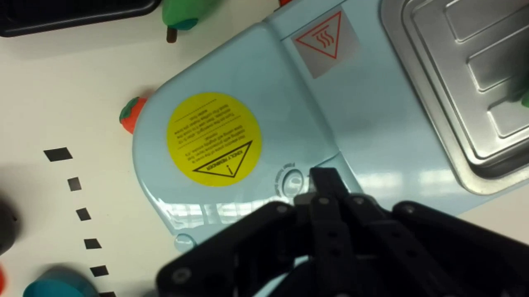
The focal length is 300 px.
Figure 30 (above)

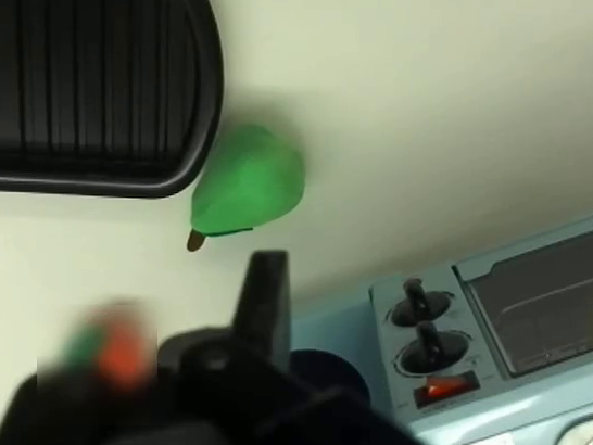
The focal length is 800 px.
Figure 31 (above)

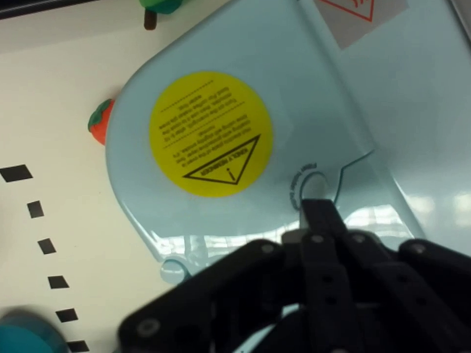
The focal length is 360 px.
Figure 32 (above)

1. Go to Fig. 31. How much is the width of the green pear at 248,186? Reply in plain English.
It's about 6.1 cm across.
